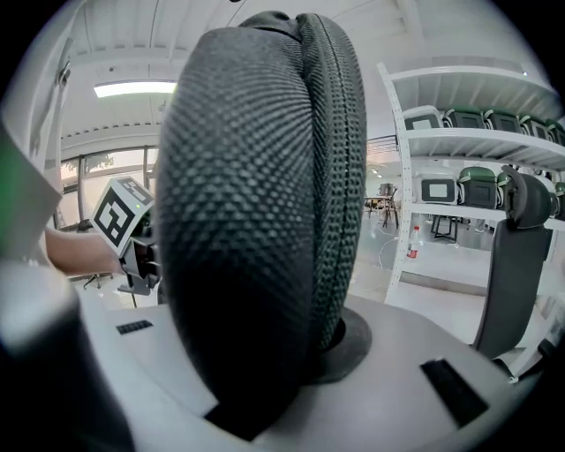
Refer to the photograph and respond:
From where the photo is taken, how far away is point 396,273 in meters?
0.668

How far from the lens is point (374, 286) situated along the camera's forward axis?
1268mm

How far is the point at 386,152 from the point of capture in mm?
4732

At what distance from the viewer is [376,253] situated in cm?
158.4

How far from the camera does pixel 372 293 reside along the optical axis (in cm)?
121.7
